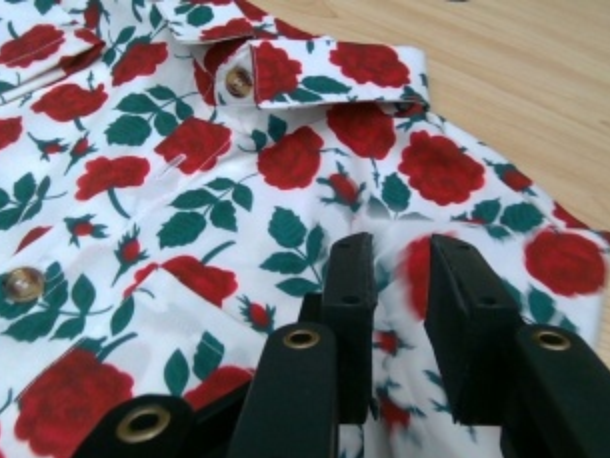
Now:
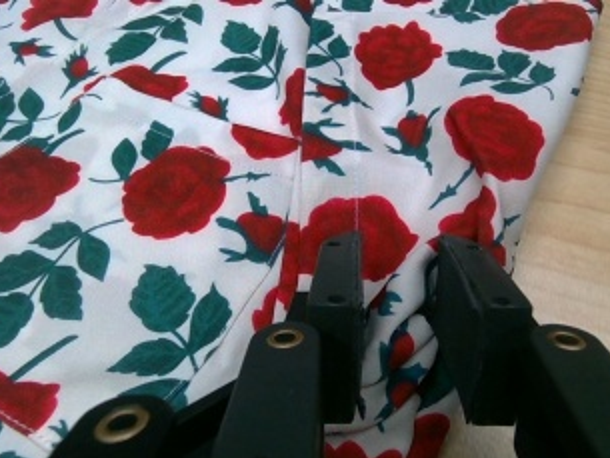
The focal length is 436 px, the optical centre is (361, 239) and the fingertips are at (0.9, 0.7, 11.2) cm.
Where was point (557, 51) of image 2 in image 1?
[578, 301]
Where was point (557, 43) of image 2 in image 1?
[578, 289]
